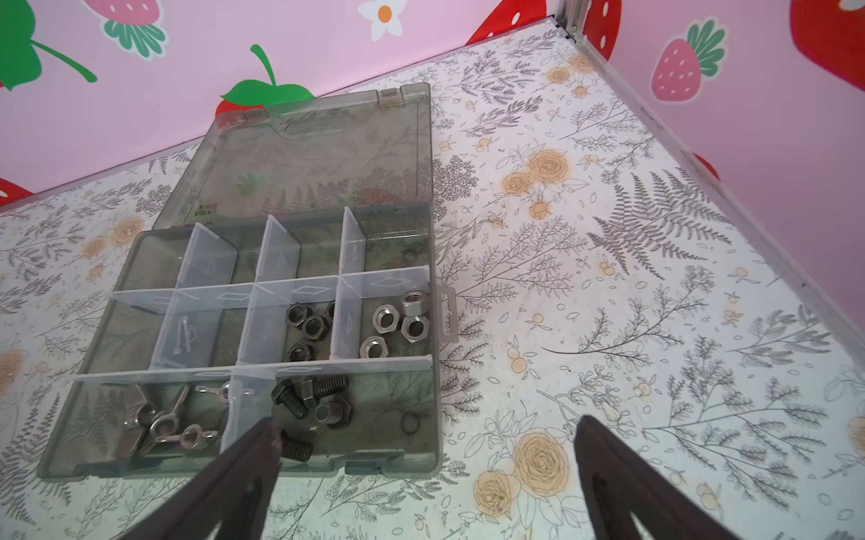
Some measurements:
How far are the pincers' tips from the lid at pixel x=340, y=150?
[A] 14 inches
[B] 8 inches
[A]
